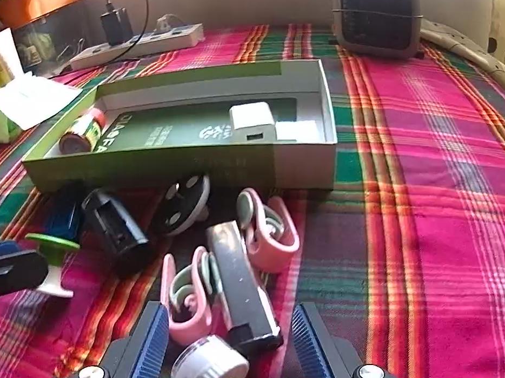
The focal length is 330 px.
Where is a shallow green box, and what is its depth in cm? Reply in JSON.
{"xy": [300, 159], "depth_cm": 19.3}
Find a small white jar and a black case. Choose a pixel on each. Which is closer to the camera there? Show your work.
Small white jar: pixel (211, 369), depth ~ 11.4 cm
Black case: pixel (117, 234), depth ~ 18.0 cm
Compare the depths: 11.4 < 18.0
Closer: small white jar
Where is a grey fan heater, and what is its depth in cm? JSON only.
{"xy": [379, 10], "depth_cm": 32.2}
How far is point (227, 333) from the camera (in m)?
0.147
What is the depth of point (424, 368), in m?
0.120
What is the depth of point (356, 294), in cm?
15.3
